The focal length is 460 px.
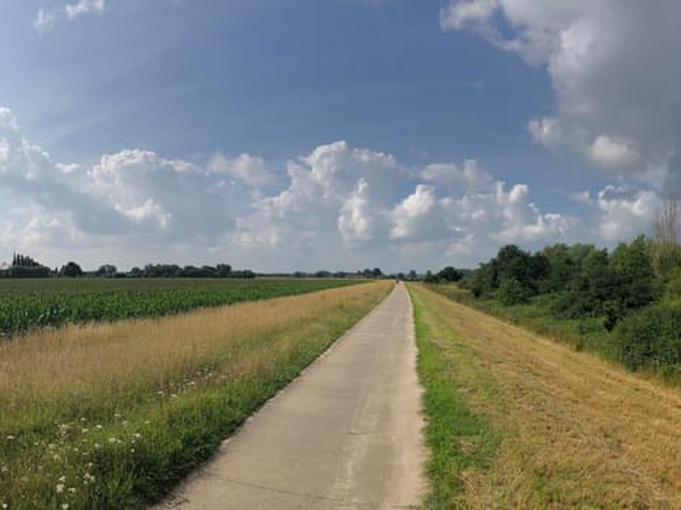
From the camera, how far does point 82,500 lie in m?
4.20

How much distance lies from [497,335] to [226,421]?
756 inches

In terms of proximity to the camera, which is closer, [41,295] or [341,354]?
[341,354]

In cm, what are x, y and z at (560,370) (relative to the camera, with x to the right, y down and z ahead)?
(701, 372, 1469)

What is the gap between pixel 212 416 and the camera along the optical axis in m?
6.95

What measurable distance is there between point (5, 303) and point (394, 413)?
2005 cm

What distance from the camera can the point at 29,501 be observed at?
4.11 m

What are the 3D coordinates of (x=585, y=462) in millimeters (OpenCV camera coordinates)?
(3046, 2596, 5739)

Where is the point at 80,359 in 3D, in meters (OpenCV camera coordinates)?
(-5.96, 2.41, 10.39)

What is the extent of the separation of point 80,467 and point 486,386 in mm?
7736

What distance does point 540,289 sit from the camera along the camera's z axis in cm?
5644

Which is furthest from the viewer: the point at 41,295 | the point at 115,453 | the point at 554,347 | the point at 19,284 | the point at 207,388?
the point at 19,284

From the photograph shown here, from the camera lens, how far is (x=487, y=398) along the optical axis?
8.81m

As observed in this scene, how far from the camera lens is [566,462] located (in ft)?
18.7

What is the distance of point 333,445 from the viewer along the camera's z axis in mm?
6339

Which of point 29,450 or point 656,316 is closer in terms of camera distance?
point 29,450

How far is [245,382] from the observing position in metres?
9.21

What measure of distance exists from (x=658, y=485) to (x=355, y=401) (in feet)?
15.8

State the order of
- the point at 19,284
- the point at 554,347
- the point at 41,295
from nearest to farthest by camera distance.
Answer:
the point at 554,347 < the point at 41,295 < the point at 19,284

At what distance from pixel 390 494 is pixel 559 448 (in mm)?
2791

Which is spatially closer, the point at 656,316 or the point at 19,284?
the point at 656,316

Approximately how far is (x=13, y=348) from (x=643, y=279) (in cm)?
4154

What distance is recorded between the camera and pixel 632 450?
265 inches
